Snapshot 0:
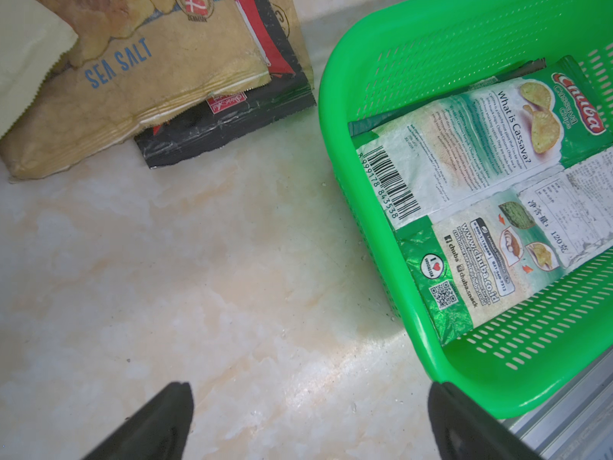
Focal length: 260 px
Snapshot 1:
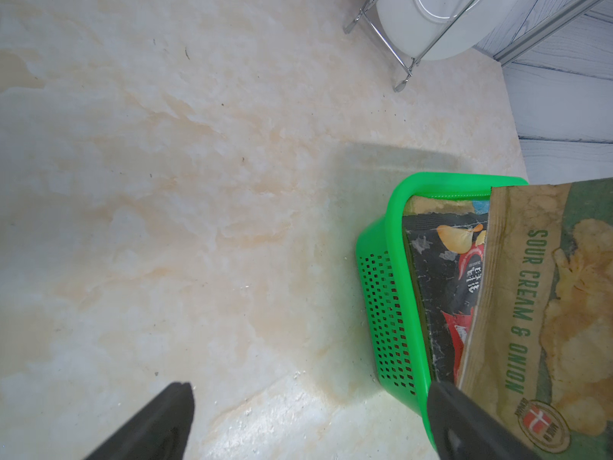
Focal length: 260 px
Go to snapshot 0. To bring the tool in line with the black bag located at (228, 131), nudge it left.
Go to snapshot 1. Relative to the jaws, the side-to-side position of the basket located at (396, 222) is 3.3 inches right.
